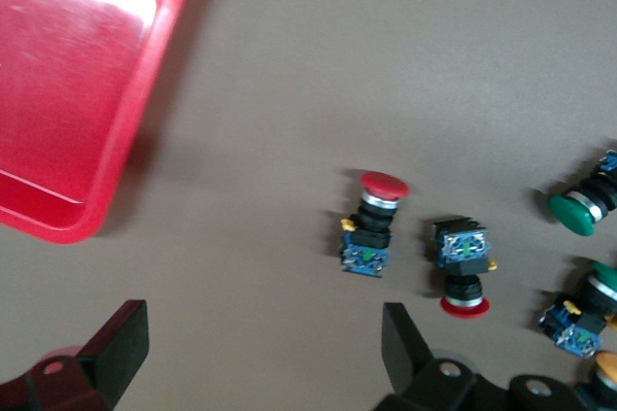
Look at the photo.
In the comparison of the red tray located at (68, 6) and the red button located at (382, 185), the gripper's nearest is the red button.
